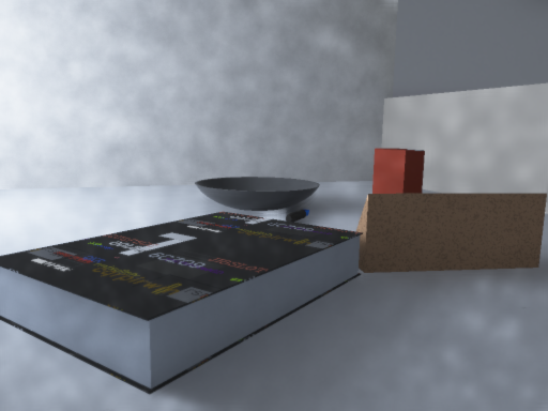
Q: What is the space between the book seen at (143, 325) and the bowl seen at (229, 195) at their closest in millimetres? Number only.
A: 147
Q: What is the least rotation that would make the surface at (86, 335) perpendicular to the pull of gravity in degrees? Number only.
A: 90
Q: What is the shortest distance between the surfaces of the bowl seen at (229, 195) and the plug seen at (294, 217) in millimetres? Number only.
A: 21
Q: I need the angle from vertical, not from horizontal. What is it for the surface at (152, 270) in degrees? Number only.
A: 90
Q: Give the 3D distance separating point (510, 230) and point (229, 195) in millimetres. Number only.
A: 325
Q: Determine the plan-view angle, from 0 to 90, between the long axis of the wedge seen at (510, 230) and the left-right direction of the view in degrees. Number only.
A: 9
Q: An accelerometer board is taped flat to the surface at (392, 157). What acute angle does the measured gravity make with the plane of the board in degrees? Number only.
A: 0
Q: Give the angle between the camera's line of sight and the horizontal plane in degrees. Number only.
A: 9
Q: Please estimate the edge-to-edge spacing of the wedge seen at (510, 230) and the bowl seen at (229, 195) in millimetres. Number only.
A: 195
